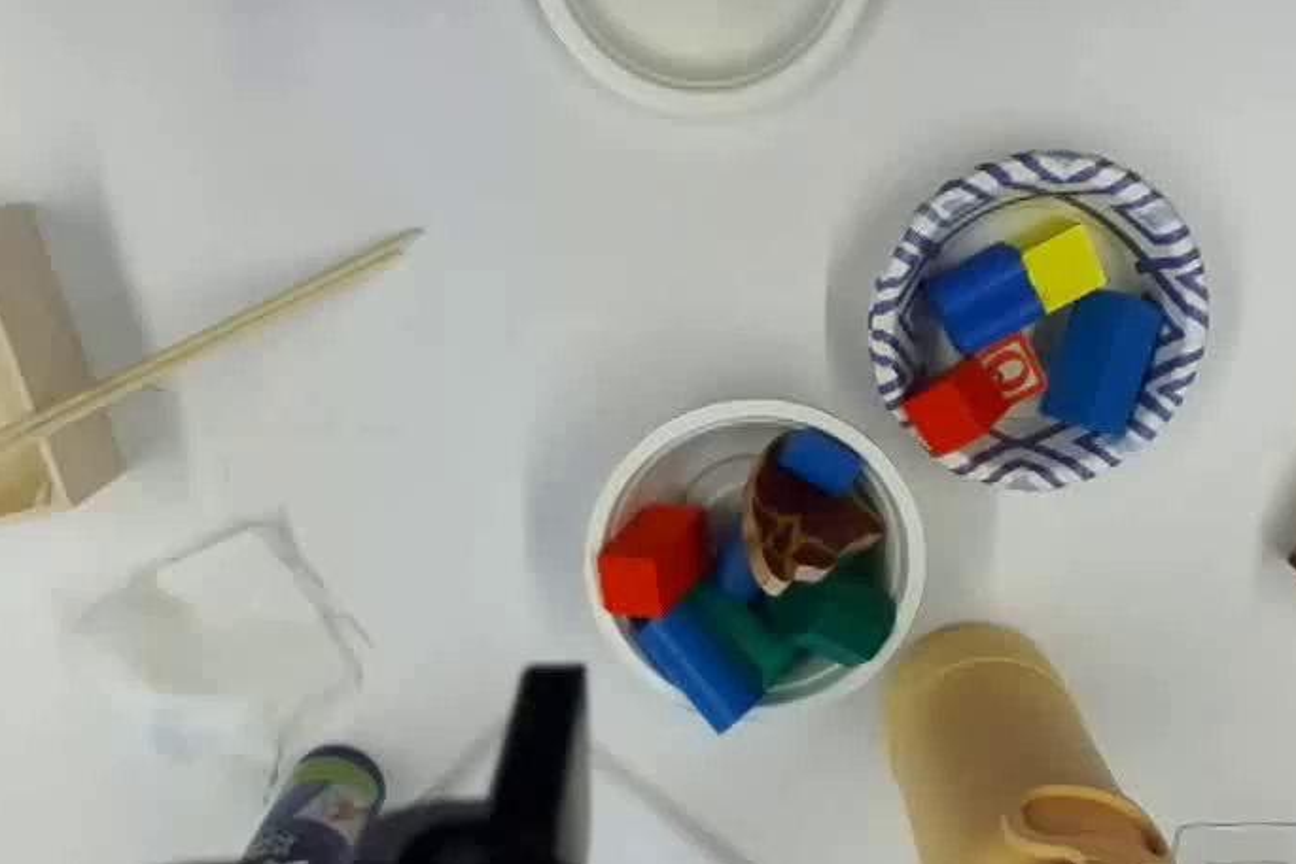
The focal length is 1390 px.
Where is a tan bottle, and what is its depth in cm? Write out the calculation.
Location: (1043, 853)
Edge pixels: (922, 862), (1129, 803)
Apparent span = √((1129 − 922)² + (862 − 803)²) = 215 px
Physical span ≈ 8.3 cm
Depth = focal length × physical span ÷ apparent span = 1390 × 8.3 ÷ 215 = 53.7 cm
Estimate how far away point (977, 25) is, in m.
0.59
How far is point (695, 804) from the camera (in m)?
0.72
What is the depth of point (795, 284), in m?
0.63
